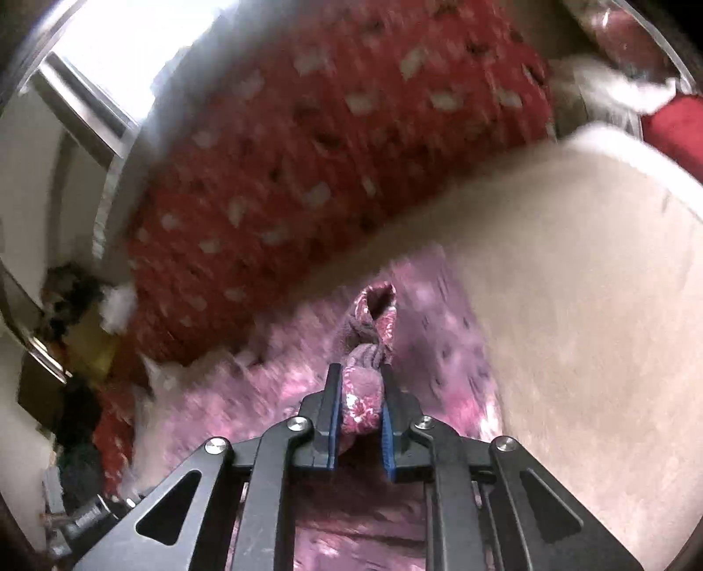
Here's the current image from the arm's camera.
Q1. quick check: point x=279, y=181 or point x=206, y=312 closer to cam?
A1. point x=279, y=181

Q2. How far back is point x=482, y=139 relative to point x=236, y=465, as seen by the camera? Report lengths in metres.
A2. 0.192

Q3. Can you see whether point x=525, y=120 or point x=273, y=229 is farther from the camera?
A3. point x=273, y=229

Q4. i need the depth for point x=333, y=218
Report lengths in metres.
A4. 0.333

